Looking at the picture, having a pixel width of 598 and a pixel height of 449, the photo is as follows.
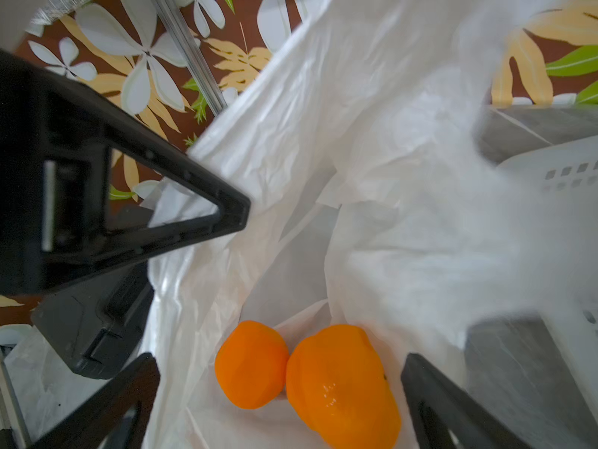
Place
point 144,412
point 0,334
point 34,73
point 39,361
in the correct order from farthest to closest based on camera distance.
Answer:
point 0,334
point 39,361
point 144,412
point 34,73

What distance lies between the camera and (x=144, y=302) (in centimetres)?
36.0

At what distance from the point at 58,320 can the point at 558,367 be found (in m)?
0.59

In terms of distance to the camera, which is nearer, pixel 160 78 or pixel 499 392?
pixel 499 392

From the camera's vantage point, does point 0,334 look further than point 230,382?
Yes

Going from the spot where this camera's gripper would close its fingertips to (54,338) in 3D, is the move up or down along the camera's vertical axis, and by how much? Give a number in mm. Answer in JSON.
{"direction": "down", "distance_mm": 101}

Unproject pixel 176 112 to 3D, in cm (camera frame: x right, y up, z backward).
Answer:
(-33.5, 28.6, -66.0)

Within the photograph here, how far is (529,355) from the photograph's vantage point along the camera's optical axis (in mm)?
241

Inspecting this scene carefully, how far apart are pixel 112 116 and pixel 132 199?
65.2cm

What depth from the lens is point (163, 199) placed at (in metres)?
0.12

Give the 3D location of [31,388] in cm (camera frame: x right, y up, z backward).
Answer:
(-43.3, -24.7, -37.1)

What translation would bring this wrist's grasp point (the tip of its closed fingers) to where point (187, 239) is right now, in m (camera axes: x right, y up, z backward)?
(-0.043, 0.044, -0.014)

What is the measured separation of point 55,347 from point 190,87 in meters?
0.63

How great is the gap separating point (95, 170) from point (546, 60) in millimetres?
541

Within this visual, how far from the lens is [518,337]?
250 mm

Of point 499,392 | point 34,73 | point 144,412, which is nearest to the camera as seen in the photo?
point 34,73

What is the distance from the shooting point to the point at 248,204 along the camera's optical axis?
0.390 feet

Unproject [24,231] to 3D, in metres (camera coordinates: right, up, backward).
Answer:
(-0.085, -0.002, -0.071)

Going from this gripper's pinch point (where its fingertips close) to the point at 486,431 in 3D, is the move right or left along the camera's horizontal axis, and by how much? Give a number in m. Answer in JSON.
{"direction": "right", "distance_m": 0.052}

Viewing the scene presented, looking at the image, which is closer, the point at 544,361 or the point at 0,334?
the point at 544,361

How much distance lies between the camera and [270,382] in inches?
9.70

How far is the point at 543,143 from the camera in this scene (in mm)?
357

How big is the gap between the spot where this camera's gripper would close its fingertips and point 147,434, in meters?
0.12

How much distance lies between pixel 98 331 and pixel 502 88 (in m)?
0.68

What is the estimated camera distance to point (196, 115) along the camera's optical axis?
0.71 meters

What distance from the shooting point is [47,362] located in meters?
0.39

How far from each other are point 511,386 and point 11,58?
1.146ft
